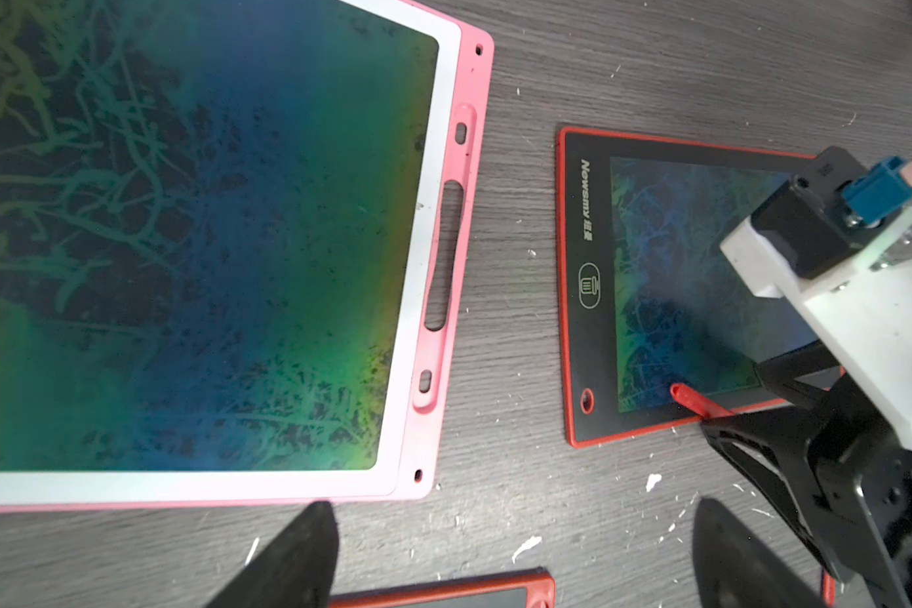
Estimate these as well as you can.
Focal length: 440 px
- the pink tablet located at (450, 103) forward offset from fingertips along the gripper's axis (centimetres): 13.8
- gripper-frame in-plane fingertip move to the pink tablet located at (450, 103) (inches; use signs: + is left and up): 0.8, 2.6
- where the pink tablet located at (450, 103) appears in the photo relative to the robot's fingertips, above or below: above
